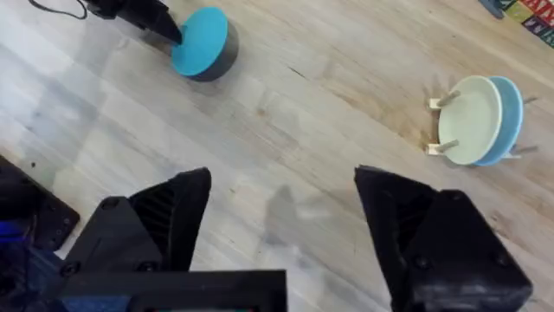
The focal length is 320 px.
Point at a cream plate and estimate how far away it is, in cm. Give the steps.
Location: (468, 117)
Opposite edges: (470, 76), (470, 164)
Span in pixels = 164 - 76 = 88 px
Physical span ~ 11.1 cm
Depth = focal length * physical span / span in pixels = 320 * 11.1 / 88 = 40.4 cm
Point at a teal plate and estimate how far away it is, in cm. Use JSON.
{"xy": [198, 39], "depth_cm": 48.9}
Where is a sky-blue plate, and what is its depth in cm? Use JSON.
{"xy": [512, 109], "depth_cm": 36.3}
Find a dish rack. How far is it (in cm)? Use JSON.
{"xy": [443, 102], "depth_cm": 45.4}
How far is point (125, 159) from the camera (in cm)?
50.6
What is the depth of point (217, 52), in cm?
47.4
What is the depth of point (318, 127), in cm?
48.9
